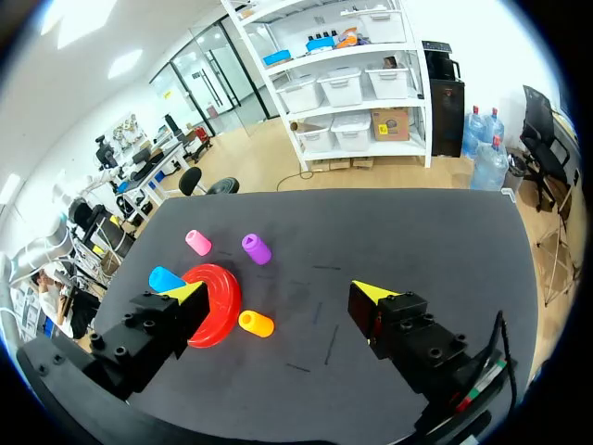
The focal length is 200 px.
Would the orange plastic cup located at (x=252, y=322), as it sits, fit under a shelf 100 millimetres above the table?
Yes
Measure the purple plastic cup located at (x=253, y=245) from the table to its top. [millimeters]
51 millimetres
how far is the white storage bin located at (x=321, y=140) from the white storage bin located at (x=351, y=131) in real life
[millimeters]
273 millimetres
